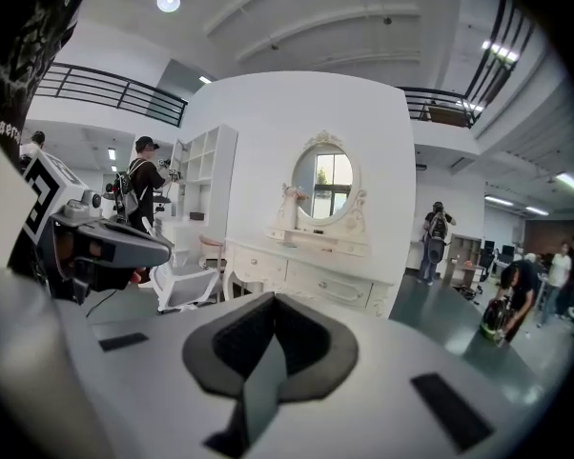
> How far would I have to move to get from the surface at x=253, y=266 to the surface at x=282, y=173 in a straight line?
77.6 centimetres
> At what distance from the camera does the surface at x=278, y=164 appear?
116.5 centimetres
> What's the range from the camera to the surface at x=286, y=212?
104.3 centimetres
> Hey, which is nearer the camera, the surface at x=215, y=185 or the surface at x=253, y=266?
The surface at x=253, y=266
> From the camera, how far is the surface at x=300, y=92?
101.1 centimetres
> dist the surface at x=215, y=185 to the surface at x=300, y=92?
121.9 centimetres
